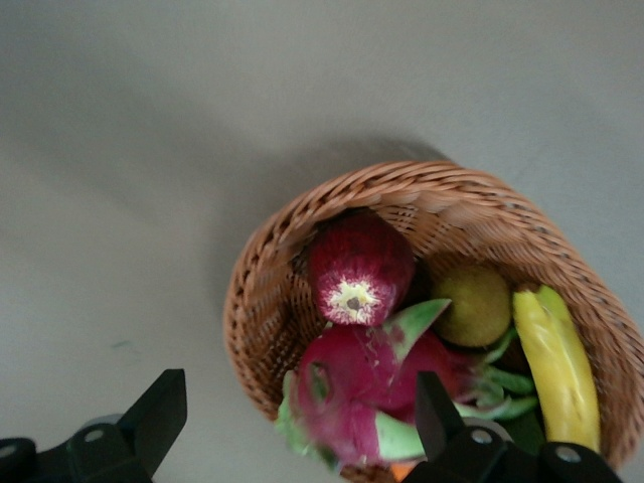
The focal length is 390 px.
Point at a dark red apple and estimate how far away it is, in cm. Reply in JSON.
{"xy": [360, 259], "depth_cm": 22.4}
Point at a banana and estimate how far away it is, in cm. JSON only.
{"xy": [550, 342], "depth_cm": 27.1}
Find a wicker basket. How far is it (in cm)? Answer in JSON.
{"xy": [459, 215], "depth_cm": 27.1}
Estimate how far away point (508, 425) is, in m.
0.30
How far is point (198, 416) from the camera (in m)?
0.38
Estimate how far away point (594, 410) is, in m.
0.28
